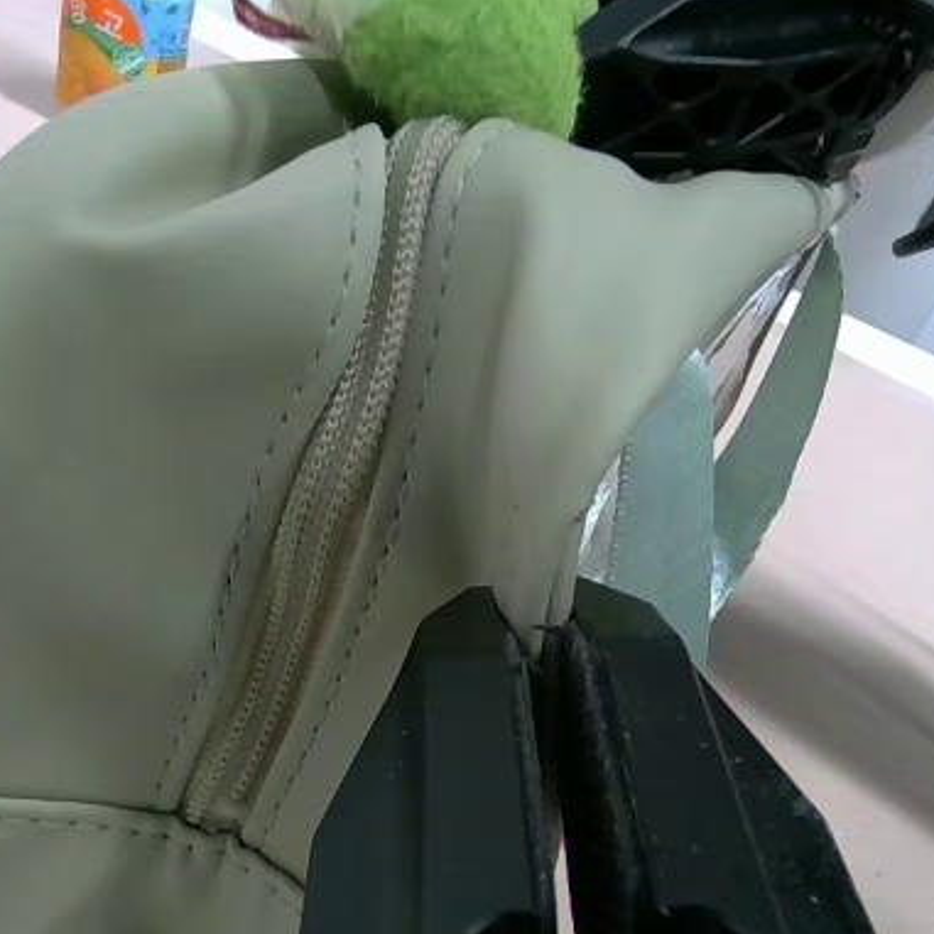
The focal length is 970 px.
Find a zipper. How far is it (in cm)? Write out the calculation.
Location: (319, 525)
Edges: (221, 826), (443, 120)
Size in pixels = sqrt((443 - 221)^2 + (826 - 120)^2) = 740 px
Actual size ≈ 8.8 cm
Depth = focal length * actual size / size in pixels = 970 * 8.8 / 740 = 11.5 cm
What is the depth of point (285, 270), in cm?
10.0
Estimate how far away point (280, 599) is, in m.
0.112
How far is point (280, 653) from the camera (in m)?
0.115
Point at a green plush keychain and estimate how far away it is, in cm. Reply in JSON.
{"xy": [467, 47], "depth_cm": 11.0}
